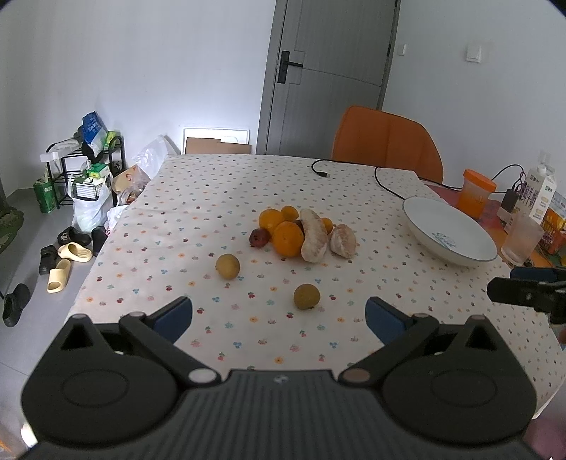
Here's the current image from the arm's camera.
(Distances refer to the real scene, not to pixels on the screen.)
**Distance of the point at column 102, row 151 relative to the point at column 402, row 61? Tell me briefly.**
I get 2.15 metres.

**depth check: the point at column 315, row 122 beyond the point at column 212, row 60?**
yes

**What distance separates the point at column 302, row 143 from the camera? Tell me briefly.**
The depth is 1.81 metres.

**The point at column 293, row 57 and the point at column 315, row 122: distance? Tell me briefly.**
I'd say 0.50 metres.

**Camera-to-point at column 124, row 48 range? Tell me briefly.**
Around 1.20 metres.

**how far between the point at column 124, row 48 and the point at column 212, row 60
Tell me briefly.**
Approximately 0.66 metres.

